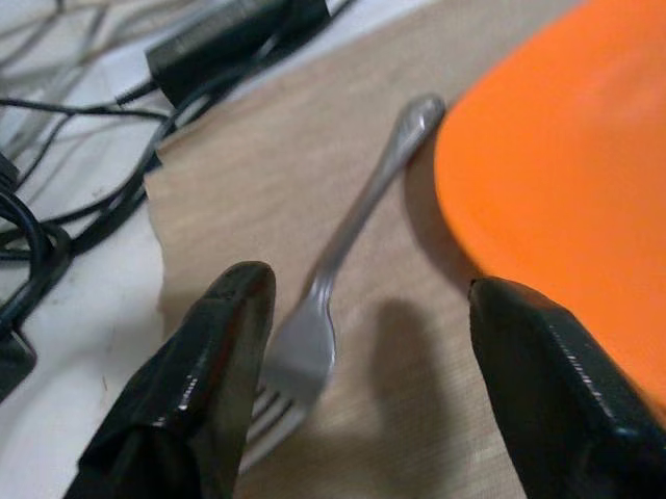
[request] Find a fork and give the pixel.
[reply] (343, 251)
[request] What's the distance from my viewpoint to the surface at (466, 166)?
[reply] 151 mm, roughly.
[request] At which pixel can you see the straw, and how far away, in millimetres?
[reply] I can't spot any straw.
